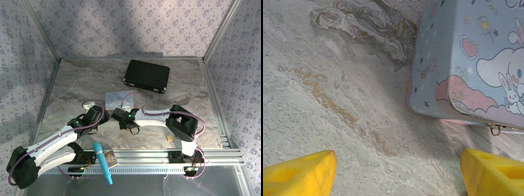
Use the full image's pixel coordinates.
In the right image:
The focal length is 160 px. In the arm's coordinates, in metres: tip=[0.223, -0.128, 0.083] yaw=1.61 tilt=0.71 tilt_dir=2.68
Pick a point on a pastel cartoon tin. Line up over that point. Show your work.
Pastel cartoon tin: pixel (475, 61)
Where the gripper would land: (370, 144)
Gap right in the picture ≈ 0.060 m
Gap up in the picture ≈ 0.066 m
Picture right, in the arm's axes = (cos(yaw), sin(yaw)) = (cos(1.61), sin(1.61)) = (-0.039, 0.999)
Picture up, in the arm's axes = (-sin(yaw), cos(yaw)) = (-0.999, -0.039)
Move = gap right * picture right + gap up * picture up = 0.060 * (-0.039, 0.999) + 0.066 * (-0.999, -0.039) = (-0.068, 0.057) m
Target = tip + move = (0.223, -0.128) + (-0.068, 0.057) = (0.155, -0.071) m
Distance to move = sqrt((-0.068)^2 + 0.057^2) = 0.089 m
Lined up before moving (within 0.02 m)? 0.089 >= 0.02, so no
